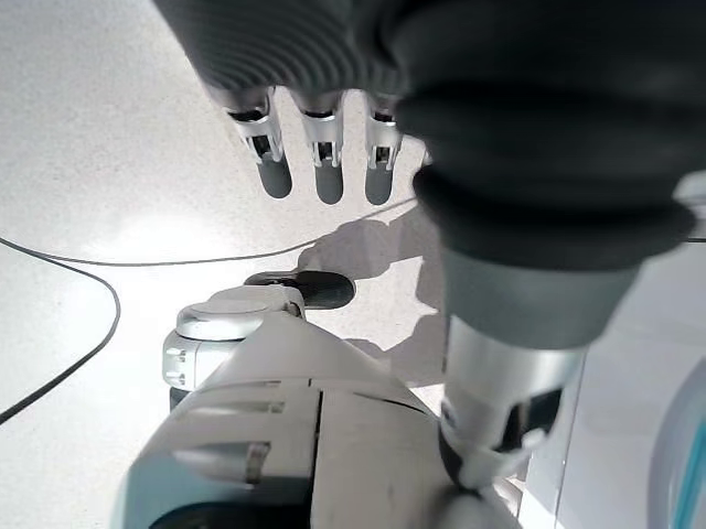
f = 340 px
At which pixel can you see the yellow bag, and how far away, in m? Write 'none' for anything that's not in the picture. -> none
Does this frame include the floor? (Y/N) -> Y.
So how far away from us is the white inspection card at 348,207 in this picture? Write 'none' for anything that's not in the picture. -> none
